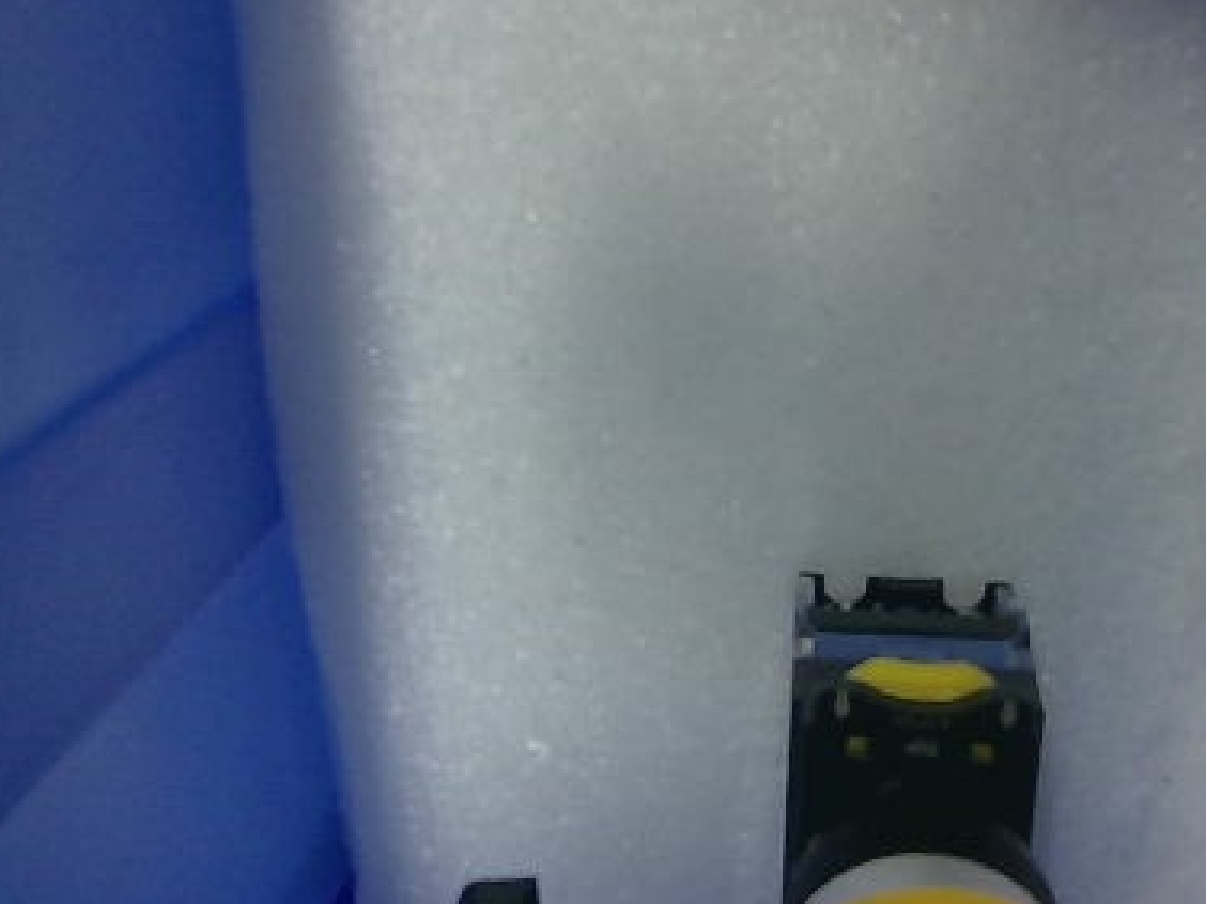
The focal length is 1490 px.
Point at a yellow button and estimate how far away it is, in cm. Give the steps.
Position in the image: (896, 678)
Edges: (848, 678), (995, 685)
Size in pixels = √((995 - 848)² + (685 - 678)²) = 147 px
True size ≈ 1.7 cm
Distance = focal length × true size / size in pixels = 1490 × 1.7 / 147 = 17.2 cm
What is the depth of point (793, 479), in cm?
19.8
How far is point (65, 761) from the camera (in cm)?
15.4
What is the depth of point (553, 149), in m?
0.185
